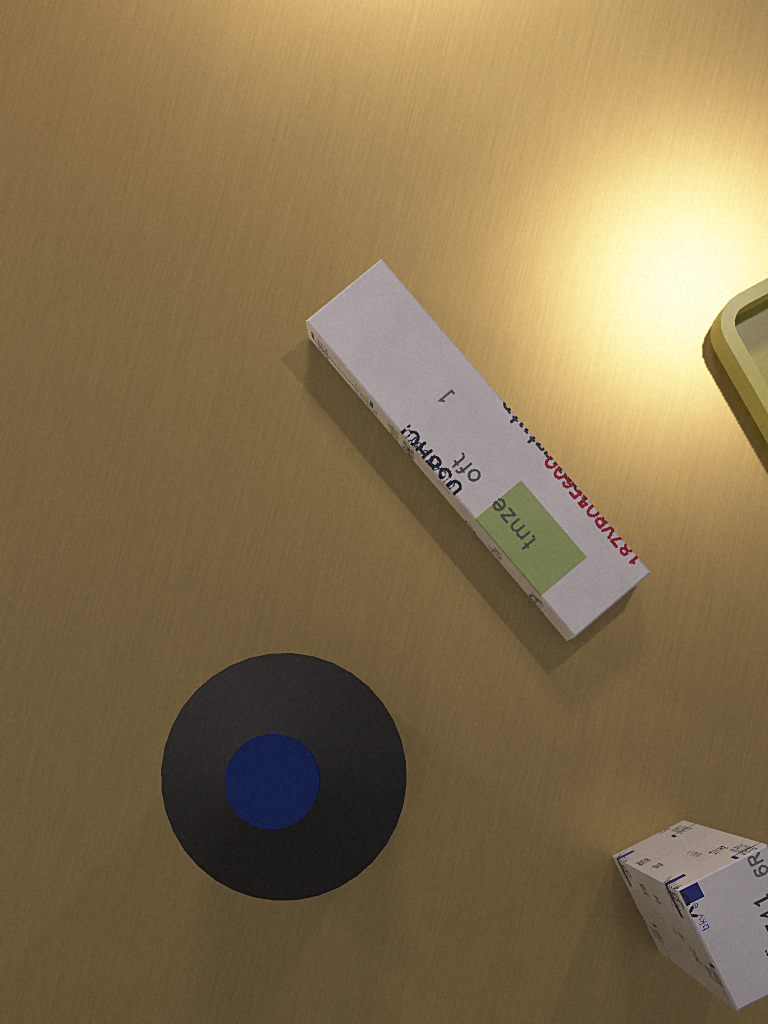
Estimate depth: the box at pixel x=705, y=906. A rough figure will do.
~28 inches

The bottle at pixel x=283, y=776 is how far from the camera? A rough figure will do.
~24 inches

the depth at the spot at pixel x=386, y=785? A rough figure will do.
~27 inches

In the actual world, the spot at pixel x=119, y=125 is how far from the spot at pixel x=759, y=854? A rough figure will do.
~19 inches

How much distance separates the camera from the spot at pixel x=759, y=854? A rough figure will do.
~28 inches

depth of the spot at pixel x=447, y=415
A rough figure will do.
~36 inches

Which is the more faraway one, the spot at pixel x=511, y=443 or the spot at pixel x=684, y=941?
The spot at pixel x=511, y=443

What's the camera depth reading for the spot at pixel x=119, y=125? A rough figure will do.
~38 inches

